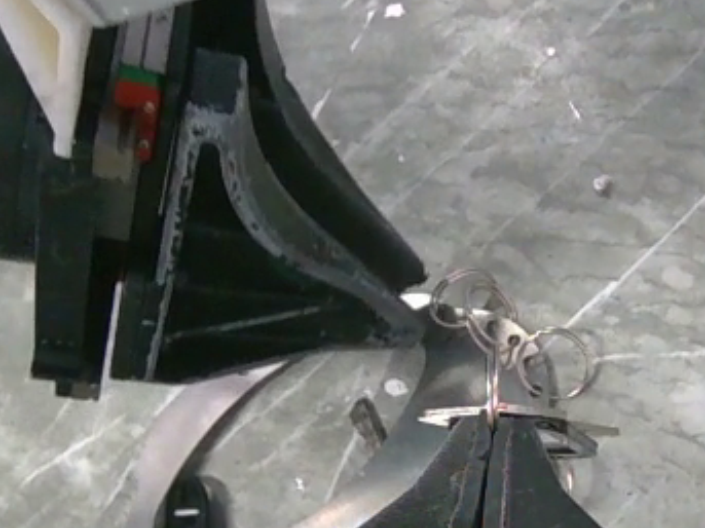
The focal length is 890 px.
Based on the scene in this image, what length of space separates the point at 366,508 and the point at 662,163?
14.6 cm

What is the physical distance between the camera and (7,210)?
203mm

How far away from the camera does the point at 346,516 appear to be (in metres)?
0.293

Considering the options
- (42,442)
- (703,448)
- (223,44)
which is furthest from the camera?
(42,442)

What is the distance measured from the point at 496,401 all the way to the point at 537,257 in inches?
1.91

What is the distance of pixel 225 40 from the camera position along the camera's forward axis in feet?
0.693

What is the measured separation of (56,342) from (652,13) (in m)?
0.207

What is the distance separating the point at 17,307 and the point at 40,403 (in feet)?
0.145

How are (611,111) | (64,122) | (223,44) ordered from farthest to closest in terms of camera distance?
(611,111)
(223,44)
(64,122)

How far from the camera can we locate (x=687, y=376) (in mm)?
249

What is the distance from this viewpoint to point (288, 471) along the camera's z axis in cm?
30.9

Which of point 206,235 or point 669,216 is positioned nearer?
point 206,235

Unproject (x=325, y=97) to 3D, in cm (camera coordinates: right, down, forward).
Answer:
(-0.8, -6.2, 34.7)

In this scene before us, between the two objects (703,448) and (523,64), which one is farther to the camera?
(523,64)

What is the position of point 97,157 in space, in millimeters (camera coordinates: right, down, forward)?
(-45, -19, 176)

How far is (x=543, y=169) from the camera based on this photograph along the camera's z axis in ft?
0.960

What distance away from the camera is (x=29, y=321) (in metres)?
0.390

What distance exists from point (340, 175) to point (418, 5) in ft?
0.371

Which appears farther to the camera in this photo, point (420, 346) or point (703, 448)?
point (420, 346)

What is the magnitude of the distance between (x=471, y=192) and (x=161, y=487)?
0.152 m

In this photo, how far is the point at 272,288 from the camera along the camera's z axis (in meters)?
0.240

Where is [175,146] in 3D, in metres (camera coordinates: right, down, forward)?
(-0.033, -0.022, 0.184)

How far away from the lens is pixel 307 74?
354 millimetres
